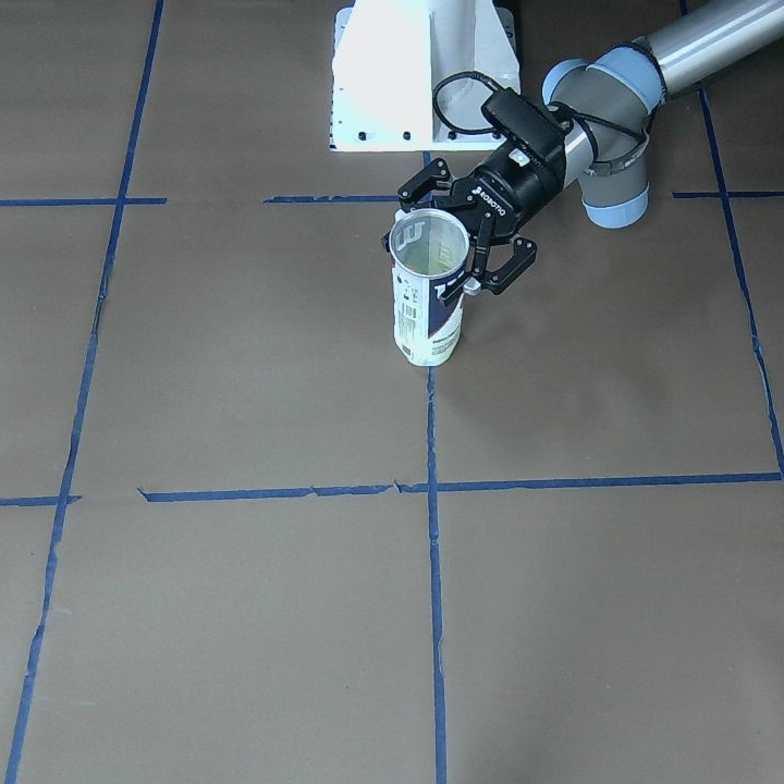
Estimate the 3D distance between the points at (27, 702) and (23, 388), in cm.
34.3
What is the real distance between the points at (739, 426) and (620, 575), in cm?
23.3
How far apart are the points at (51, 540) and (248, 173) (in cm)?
51.6
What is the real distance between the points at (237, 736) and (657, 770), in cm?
40.6
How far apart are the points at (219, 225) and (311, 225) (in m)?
0.12
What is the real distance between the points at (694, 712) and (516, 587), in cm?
21.4
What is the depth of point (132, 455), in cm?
83.3
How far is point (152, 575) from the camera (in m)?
0.78
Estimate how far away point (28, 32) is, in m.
1.08
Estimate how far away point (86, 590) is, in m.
0.77
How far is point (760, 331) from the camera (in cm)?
93.3
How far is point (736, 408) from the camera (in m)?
0.89
